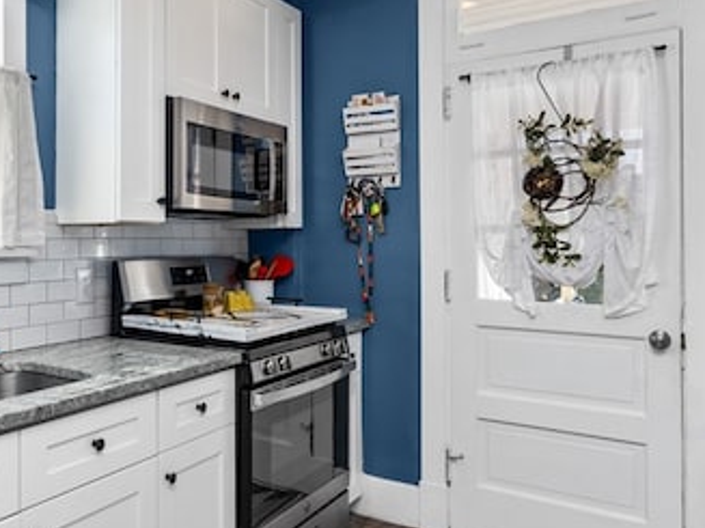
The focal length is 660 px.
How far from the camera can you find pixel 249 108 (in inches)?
112

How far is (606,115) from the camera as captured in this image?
271 cm

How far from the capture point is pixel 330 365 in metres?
2.73

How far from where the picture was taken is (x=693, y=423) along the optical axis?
105 inches

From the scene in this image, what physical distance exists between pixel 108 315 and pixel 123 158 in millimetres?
696

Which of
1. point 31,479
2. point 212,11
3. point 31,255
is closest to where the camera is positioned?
point 31,479

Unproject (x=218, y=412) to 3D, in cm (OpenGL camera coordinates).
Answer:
(-44, -48, -213)

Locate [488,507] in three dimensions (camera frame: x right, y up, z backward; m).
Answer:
(0.55, -1.02, -2.99)

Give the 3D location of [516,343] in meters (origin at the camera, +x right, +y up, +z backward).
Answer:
(0.65, -0.32, -2.93)

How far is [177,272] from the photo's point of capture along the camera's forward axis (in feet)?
9.10

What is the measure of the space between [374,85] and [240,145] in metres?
0.77

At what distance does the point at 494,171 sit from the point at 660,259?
68 centimetres

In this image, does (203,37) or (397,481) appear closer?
(203,37)

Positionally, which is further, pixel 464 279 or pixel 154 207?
pixel 464 279

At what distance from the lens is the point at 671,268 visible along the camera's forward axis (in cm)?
267

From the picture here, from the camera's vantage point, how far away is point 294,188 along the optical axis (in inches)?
127

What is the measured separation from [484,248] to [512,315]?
30 cm

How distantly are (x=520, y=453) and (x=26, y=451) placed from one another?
2.09m

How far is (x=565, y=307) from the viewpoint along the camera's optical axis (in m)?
2.83

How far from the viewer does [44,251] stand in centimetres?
223

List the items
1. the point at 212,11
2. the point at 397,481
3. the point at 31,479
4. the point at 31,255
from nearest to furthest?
the point at 31,479 < the point at 31,255 < the point at 212,11 < the point at 397,481

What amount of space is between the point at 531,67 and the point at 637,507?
5.68 feet
